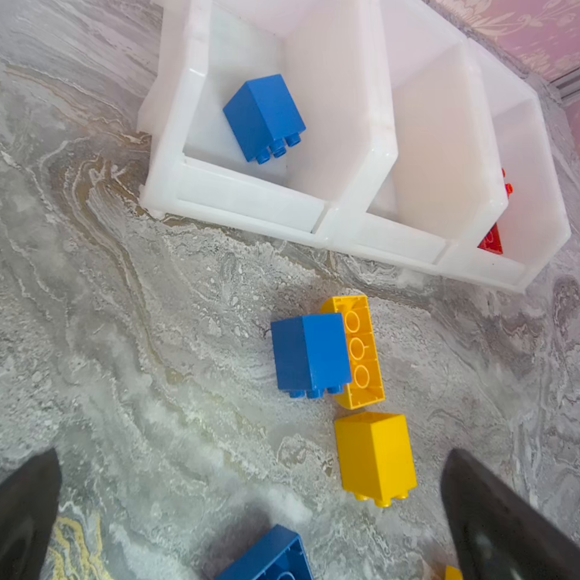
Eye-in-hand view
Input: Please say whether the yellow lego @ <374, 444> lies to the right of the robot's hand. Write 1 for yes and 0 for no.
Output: 1
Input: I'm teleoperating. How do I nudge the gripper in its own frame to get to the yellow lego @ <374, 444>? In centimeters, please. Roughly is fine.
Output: right: 7 centimetres, down: 11 centimetres, forward: 9 centimetres
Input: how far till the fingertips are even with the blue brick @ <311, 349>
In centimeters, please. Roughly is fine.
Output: about 11 centimetres
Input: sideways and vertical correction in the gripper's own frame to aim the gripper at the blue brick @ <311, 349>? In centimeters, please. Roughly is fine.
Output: right: 3 centimetres, down: 6 centimetres
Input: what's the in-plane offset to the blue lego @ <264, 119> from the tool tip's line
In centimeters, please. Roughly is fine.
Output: right: 1 centimetre, then up: 4 centimetres
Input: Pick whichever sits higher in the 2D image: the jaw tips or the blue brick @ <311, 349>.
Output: the blue brick @ <311, 349>
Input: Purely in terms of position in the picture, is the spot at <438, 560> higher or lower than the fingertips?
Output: lower
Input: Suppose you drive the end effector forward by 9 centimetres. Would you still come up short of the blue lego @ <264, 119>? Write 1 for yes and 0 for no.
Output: 1
